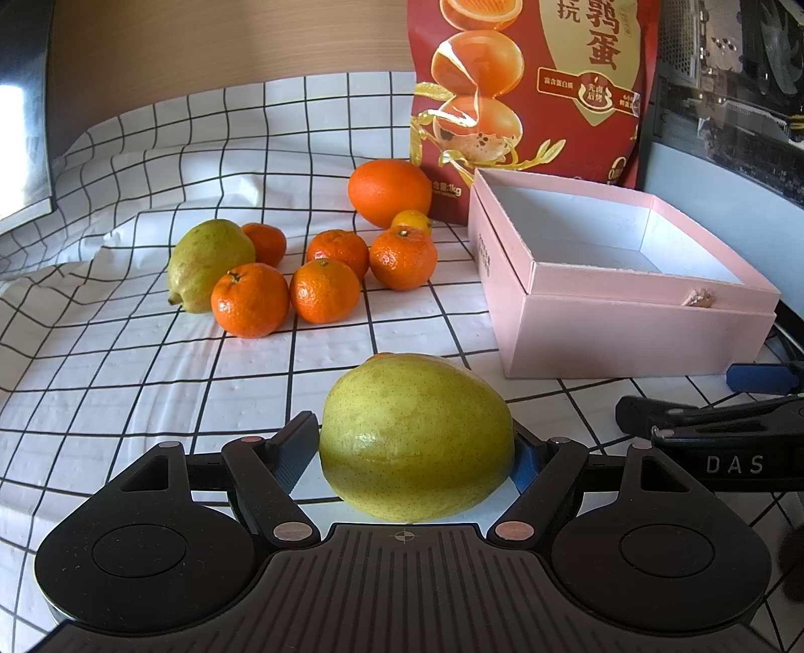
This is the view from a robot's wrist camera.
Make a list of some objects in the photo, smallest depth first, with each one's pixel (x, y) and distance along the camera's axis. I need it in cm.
pink box: [581, 279], 16.0 cm
large orange: [252, 300], 19.8 cm
large orange: [322, 291], 21.1 cm
large orange: [402, 257], 24.2 cm
large orange: [347, 247], 24.9 cm
red snack bag: [559, 87], 27.0 cm
large orange: [269, 242], 27.4 cm
small yellow fruit: [415, 219], 30.7 cm
large orange: [378, 190], 31.9 cm

